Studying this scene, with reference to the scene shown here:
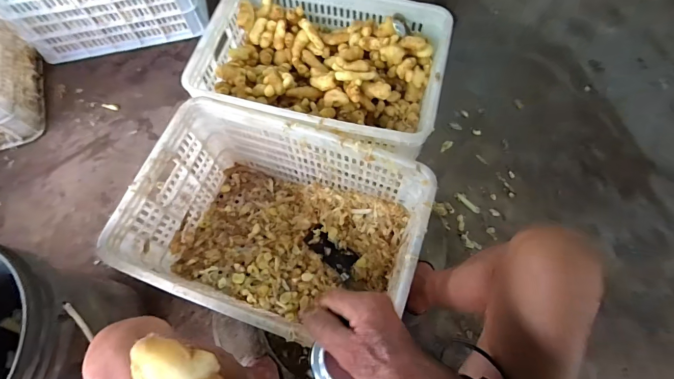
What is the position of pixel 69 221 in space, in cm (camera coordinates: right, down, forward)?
(-70.4, 8.5, 93.0)

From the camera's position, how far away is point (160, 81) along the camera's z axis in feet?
3.64

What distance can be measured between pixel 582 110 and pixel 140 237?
1.16 m

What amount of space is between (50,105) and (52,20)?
243 mm

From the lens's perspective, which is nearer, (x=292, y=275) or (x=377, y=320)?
(x=377, y=320)

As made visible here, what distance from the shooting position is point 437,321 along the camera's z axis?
81.5 centimetres

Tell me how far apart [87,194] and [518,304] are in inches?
41.92

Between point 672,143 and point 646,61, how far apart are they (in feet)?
0.83

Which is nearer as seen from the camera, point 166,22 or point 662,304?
point 662,304

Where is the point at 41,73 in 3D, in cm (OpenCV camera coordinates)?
(-92.8, -36.4, 111.1)

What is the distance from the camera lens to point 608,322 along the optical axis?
0.84m

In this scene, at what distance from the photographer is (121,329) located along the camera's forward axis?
15.36 inches

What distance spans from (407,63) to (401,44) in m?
0.05

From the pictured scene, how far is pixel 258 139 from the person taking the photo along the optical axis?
791 millimetres

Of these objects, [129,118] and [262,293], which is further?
[129,118]

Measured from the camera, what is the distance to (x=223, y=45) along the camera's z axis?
85.6 centimetres

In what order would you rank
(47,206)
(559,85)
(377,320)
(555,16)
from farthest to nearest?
(555,16) → (559,85) → (47,206) → (377,320)

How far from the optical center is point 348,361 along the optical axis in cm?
31.3

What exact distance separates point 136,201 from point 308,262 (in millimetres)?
388

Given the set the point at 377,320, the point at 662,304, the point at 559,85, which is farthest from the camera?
the point at 559,85

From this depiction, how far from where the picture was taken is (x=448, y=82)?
1.04m

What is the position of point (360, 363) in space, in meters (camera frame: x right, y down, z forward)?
(0.021, 0.152, 0.309)

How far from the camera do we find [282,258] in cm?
85.4
